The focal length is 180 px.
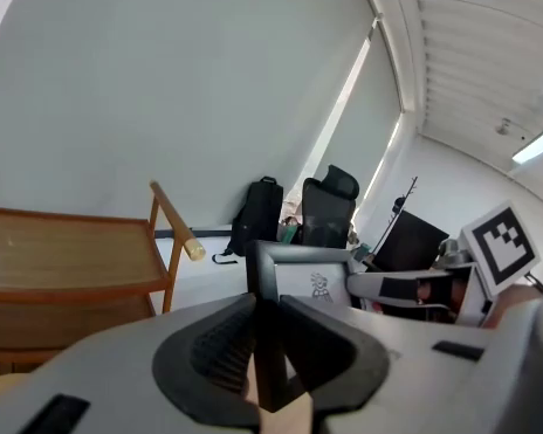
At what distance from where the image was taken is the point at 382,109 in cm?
170.3

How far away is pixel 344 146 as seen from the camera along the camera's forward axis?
1.536 m

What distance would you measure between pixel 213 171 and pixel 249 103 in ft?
1.272

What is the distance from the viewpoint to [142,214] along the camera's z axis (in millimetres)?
691

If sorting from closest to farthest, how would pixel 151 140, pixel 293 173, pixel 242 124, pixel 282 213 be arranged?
pixel 151 140 < pixel 242 124 < pixel 293 173 < pixel 282 213

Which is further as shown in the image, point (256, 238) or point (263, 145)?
point (256, 238)

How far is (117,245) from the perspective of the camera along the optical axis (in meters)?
0.379

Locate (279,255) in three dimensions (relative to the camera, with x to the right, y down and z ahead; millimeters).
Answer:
(6, 29, 130)

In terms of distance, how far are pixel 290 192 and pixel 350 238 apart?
1506mm

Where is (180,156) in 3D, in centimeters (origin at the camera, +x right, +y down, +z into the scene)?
(-39.5, -26.4, 69.3)

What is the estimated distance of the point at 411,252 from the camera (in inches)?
40.08

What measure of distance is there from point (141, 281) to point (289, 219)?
121.4 centimetres

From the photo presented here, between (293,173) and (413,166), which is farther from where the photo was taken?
(413,166)

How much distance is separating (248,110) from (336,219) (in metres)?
0.900

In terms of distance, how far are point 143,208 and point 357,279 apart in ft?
2.747

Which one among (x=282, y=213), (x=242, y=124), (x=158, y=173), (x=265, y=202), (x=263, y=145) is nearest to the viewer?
(x=158, y=173)

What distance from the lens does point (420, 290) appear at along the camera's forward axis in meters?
0.129

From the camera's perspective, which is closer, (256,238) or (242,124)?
(242,124)

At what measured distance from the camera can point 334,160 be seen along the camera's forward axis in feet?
5.044

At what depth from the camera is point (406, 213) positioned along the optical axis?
103.9 cm

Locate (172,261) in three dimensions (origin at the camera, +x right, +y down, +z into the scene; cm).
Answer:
(-21.8, 10.1, 35.8)

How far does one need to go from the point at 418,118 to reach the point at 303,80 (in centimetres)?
280.8

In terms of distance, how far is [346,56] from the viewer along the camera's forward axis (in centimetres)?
98.3
